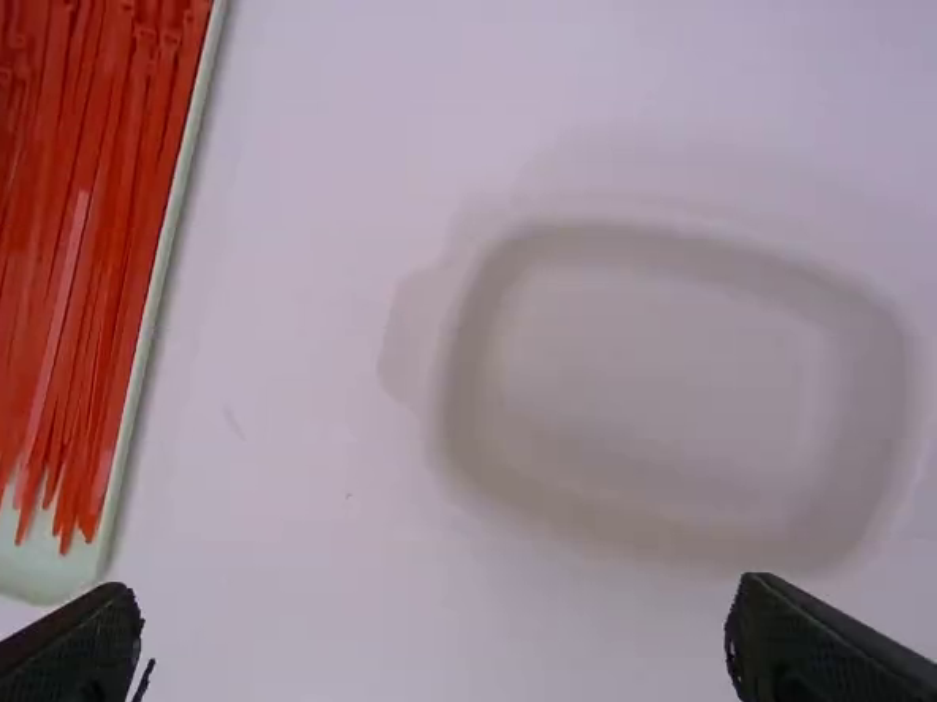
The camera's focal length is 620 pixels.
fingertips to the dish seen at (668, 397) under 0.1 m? No.
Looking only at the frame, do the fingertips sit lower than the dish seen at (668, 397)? Yes.
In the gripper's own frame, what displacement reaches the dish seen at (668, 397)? 0.108 m to the right; 0.057 m down; 0.186 m forward.
